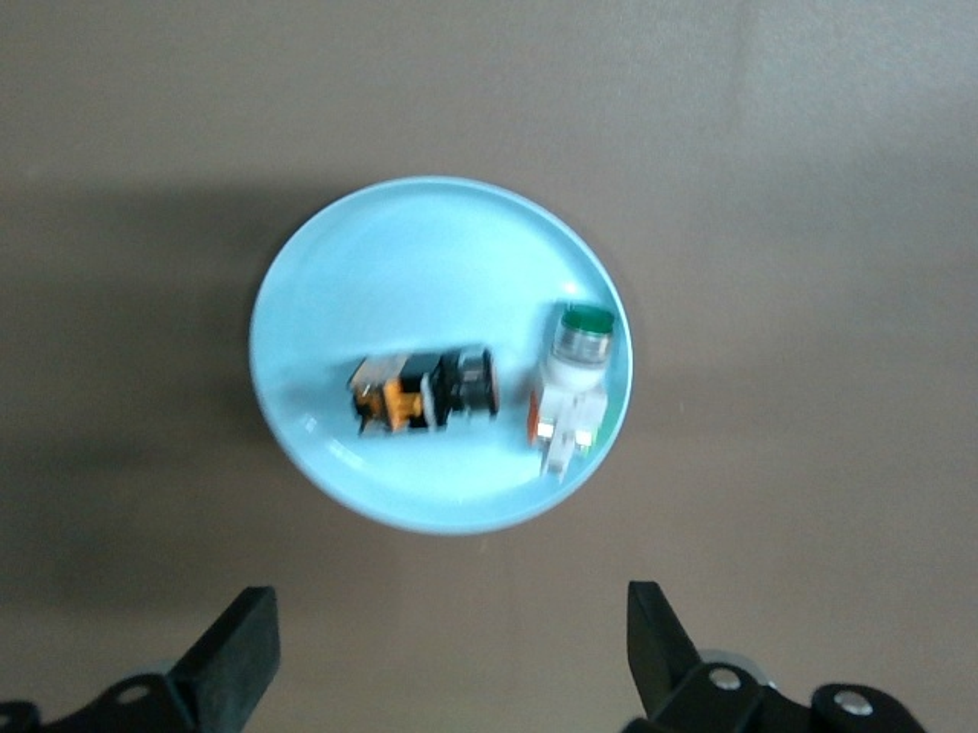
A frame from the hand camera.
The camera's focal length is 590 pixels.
* **the plate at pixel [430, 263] left-right relation to gripper:** left
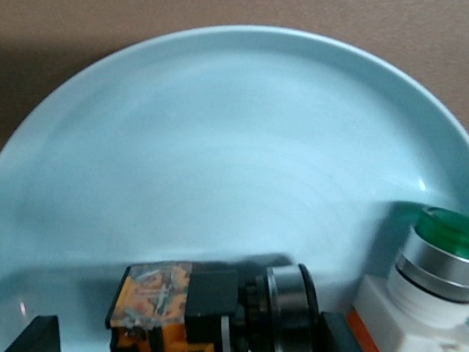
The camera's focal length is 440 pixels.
* **the plate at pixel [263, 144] left-right relation to gripper:** right
